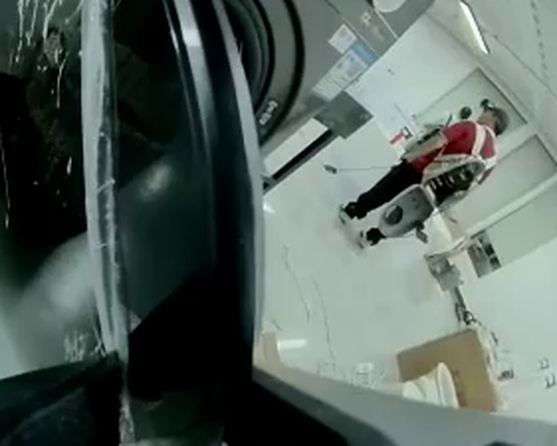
the spot at x=335, y=86 depth estimate ... 1.6 feet
deeper of the spot at x=351, y=302 and the spot at x=316, y=193 ... the spot at x=316, y=193
the spot at x=343, y=2 observed depth ... 1.2 feet
distance from camera to the spot at x=357, y=298 ... 7.9 feet
closer to camera (the spot at x=280, y=173 vs the spot at x=290, y=191) ... the spot at x=280, y=173
